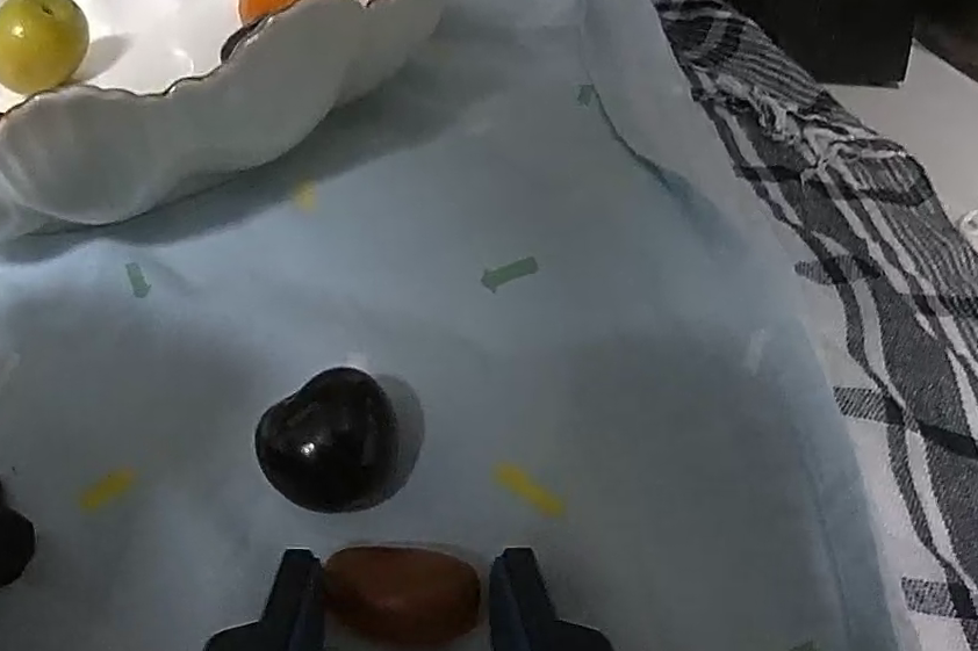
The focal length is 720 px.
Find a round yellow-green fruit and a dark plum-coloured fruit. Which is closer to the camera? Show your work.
Round yellow-green fruit: at (37, 30), depth: about 24.5 cm
Dark plum-coloured fruit: at (328, 439), depth: about 13.3 cm
Comparison: 13.3 < 24.5
Answer: dark plum-coloured fruit
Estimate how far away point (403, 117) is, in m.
0.23
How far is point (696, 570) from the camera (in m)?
0.12
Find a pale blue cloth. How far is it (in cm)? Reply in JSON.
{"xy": [651, 376], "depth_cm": 14.9}
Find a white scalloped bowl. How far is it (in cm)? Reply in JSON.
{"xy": [153, 120], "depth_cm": 15.3}
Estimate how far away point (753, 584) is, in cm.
11.7
